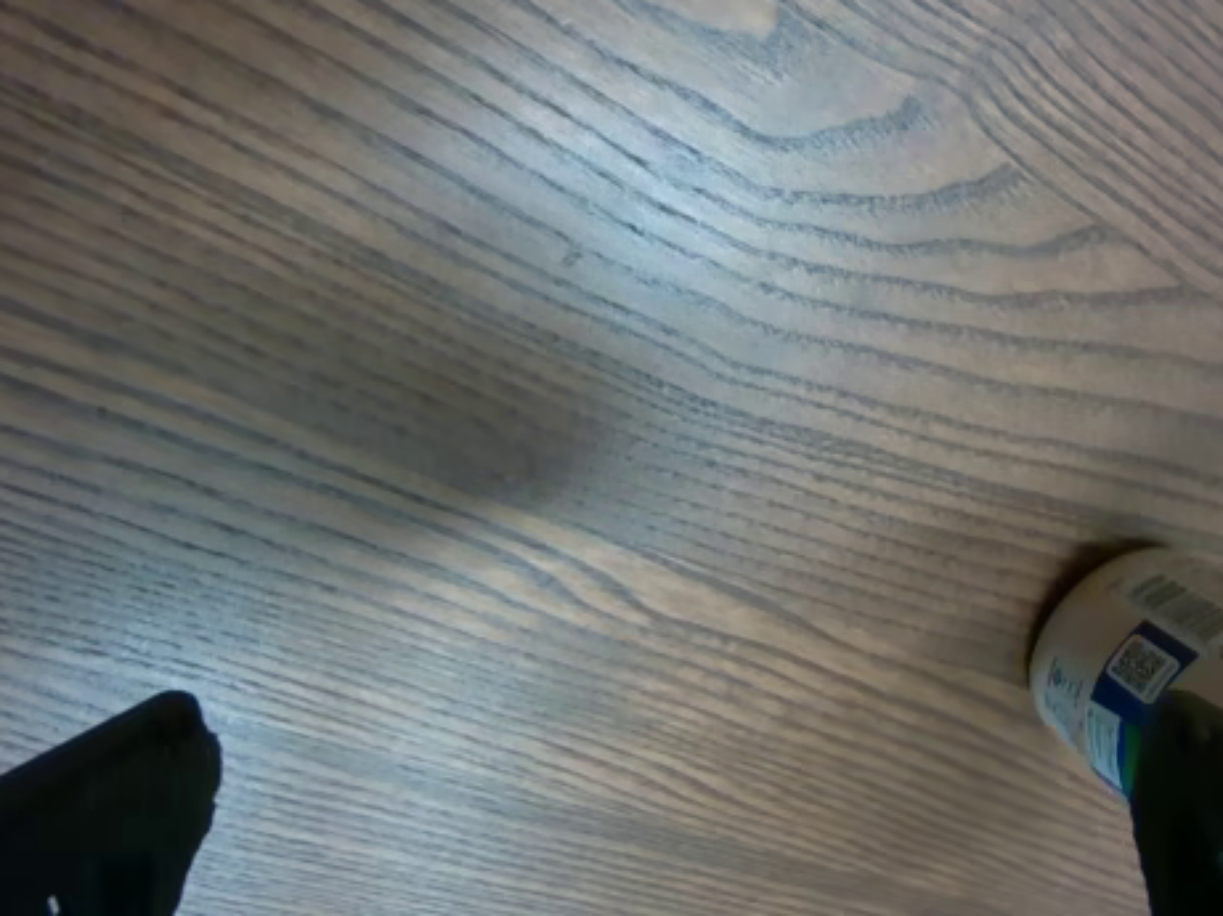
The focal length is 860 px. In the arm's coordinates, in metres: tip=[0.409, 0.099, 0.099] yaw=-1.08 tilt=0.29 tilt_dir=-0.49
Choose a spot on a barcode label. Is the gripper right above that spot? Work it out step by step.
Barcode label: pixel (1165, 598)
Where the gripper would land: (516, 453)
Offset right in the image ≈ 0.163 m
Offset up in the image ≈ -0.042 m
Image right, in the arm's axes = (cos(yaw), sin(yaw)) = (cos(-1.08), sin(-1.08)) = (0.471, -0.882)
Image up, in the arm's axes = (-sin(yaw), cos(yaw)) = (0.882, 0.471)
Move = offset right × image right + offset up × image up = 0.163 × (0.471, -0.882) + (-0.042) × (0.882, 0.471) = (0.040, -0.164) m
New position = tip + move = (0.409, 0.099) + (0.040, -0.164) = (0.449, -0.065) m
Length of the move = √(0.040² + (-0.164)²) = 0.169 m
Lined up (within 0.02 m)? 0.169 ≥ 0.02, so no
